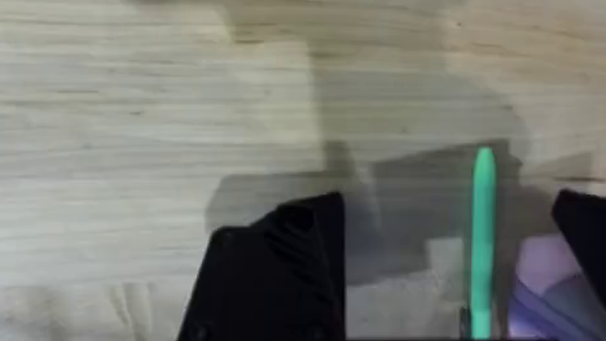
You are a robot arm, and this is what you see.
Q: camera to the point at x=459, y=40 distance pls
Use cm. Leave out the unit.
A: 19.9
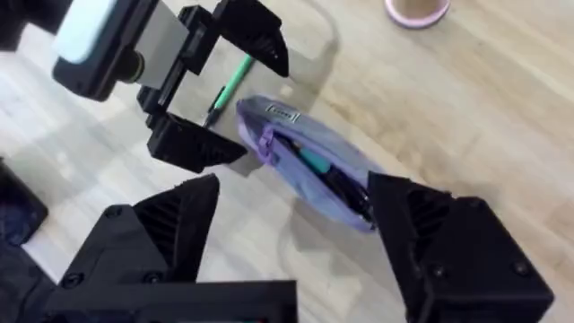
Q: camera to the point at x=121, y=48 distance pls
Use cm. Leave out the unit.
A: 16.3
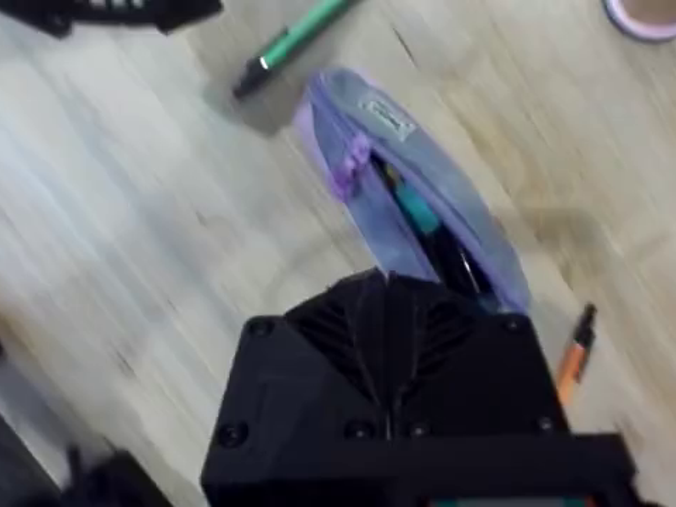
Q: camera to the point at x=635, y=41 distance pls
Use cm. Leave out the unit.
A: 37.5
